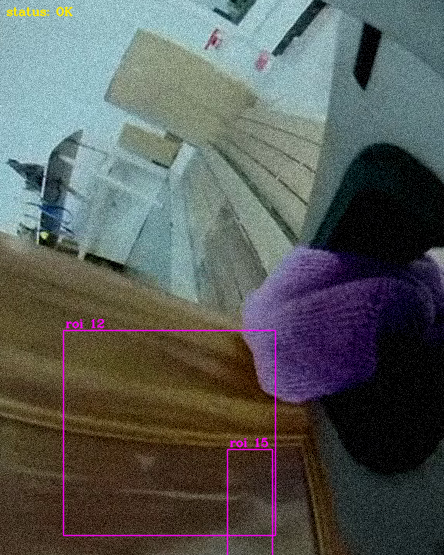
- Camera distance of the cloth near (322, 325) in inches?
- 2.7 in
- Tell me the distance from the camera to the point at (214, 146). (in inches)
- 60.2 in
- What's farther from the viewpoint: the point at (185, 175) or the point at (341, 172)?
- the point at (185, 175)
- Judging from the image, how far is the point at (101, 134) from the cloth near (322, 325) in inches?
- 87.9 in
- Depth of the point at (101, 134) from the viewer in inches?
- 65.4 in
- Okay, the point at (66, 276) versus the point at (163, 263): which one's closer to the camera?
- the point at (66, 276)
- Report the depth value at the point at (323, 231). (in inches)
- 3.1 in
